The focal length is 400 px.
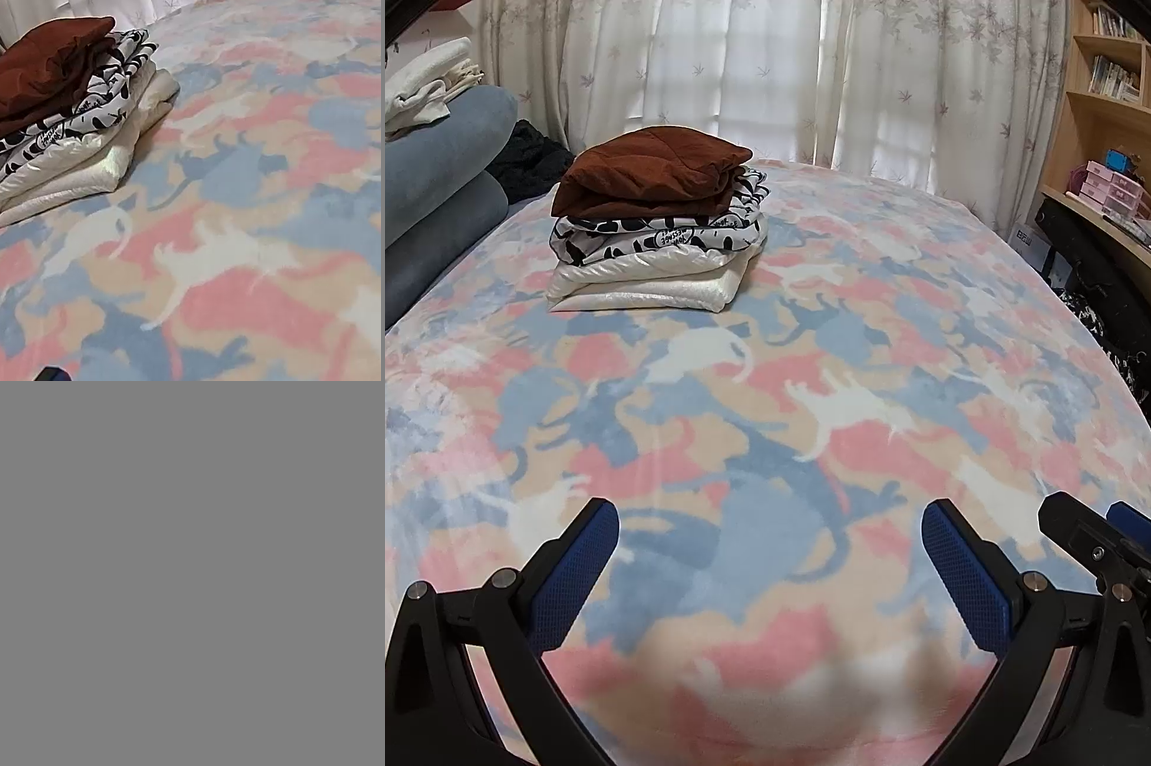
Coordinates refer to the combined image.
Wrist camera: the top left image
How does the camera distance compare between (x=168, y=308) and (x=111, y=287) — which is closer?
(x=168, y=308)

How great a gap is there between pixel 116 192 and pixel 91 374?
0.271 metres

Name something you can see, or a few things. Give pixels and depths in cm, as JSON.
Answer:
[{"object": "black-and-white patterned garment", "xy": [67, 127], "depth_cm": 52.1}, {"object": "folded rust-brown garment", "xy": [32, 75], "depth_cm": 49.6}]

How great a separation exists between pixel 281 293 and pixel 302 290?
0.056 feet

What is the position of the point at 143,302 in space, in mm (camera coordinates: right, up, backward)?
(-44, -101, -351)

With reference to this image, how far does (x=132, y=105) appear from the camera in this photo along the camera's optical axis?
566 mm

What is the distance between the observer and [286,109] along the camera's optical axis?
1.769ft

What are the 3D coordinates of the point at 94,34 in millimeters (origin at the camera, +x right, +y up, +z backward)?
(-143, 231, -544)

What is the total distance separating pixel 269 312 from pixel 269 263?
5.3cm

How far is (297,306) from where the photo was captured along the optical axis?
11.38 inches

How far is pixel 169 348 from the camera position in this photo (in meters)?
0.297

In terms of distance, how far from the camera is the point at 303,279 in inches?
12.12

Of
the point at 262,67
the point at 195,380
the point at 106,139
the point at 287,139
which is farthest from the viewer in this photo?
the point at 262,67

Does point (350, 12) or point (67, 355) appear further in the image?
point (350, 12)

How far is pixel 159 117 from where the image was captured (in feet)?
2.135

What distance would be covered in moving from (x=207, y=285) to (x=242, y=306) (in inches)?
1.69

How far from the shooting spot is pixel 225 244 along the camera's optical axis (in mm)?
373

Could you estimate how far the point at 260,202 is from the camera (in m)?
0.405
